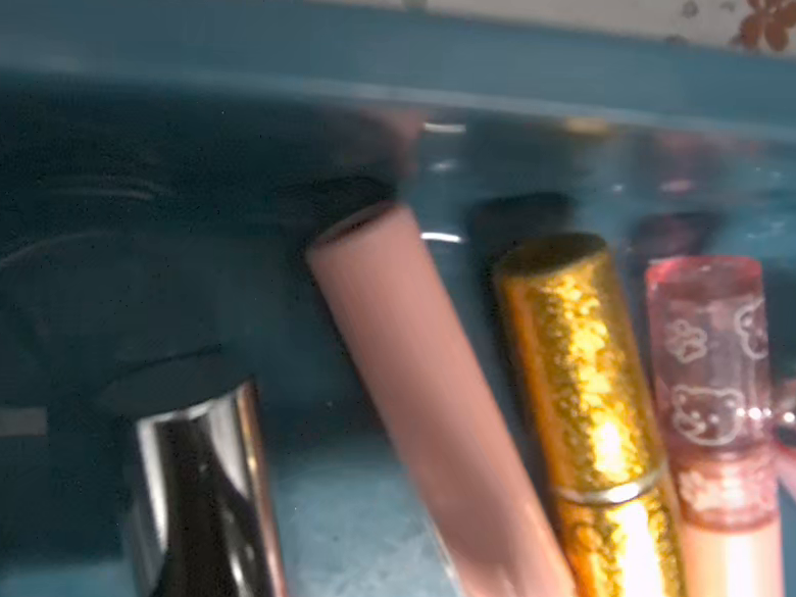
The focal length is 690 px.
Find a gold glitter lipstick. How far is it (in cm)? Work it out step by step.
Position in the image: (564, 314)
Endpoints: (549, 478), (662, 449)
Size in the image = sqrt((662 - 549)^2 + (478 - 449)^2) = 117 px
Actual size ≈ 1.7 cm
Distance = focal length * actual size / size in the image = 690 * 1.7 / 117 = 10.0 cm
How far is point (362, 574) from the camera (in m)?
0.115
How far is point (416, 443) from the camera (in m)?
0.091
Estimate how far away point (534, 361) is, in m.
0.100
